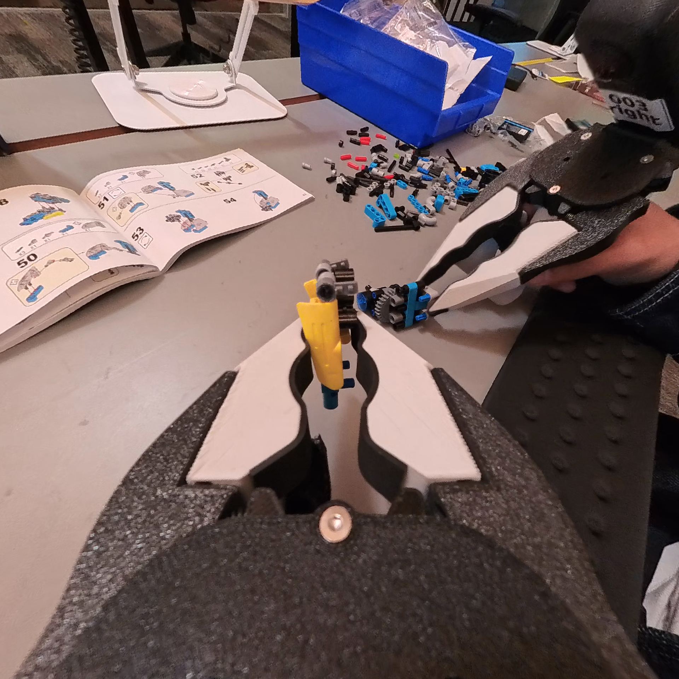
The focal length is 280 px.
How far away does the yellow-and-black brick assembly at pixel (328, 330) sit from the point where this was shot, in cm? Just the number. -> 10.8
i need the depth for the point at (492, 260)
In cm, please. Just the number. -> 20.3
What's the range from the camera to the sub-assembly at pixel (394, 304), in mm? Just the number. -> 227
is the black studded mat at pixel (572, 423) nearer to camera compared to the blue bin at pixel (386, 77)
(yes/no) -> Yes
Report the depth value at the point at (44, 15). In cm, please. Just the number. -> 220.1
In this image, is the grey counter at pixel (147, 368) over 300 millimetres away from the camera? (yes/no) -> No
